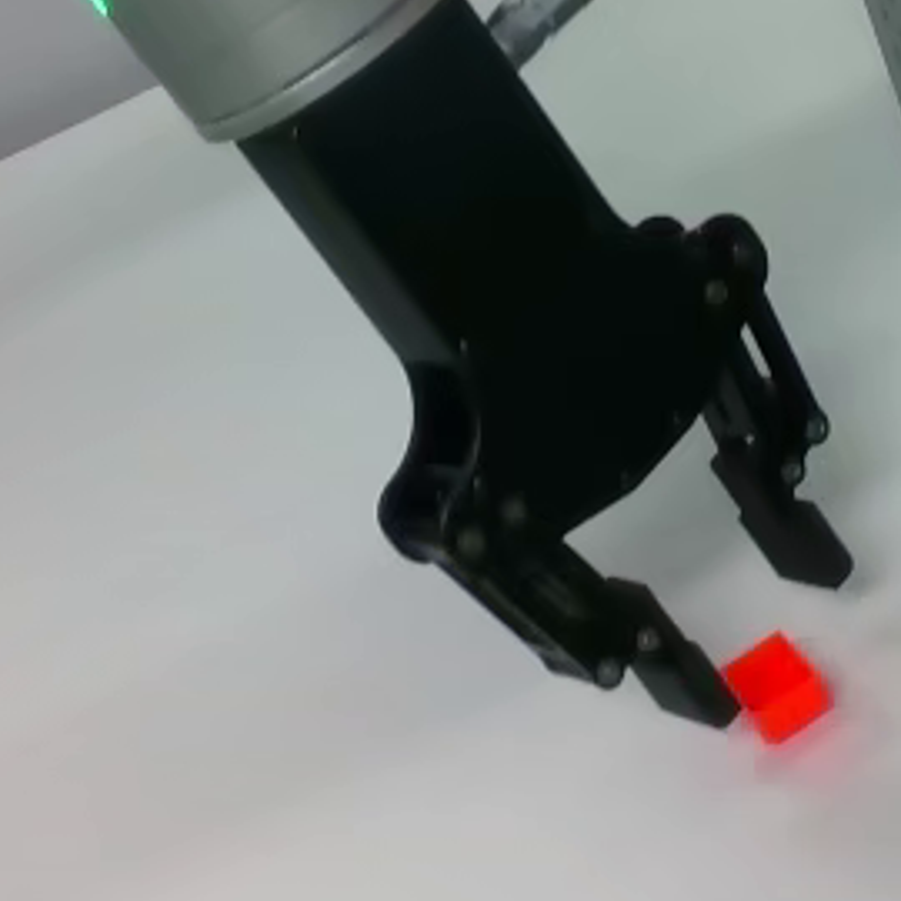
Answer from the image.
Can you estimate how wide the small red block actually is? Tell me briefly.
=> 18 mm
